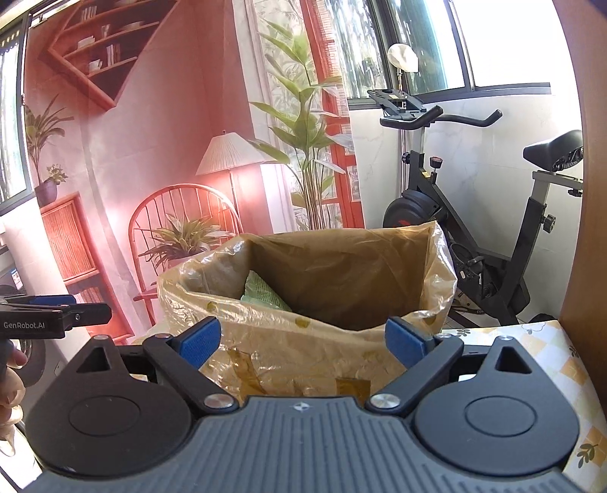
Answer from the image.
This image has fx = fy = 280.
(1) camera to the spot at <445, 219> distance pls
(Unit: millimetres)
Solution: 1026 mm
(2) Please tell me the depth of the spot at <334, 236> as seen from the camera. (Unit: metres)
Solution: 0.383 m
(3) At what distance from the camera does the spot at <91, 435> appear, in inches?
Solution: 1.4 in
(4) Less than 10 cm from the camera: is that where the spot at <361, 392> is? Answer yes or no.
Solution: no
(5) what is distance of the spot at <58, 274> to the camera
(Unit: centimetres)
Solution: 75.5 cm
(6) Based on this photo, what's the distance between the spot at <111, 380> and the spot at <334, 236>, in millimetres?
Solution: 345 mm
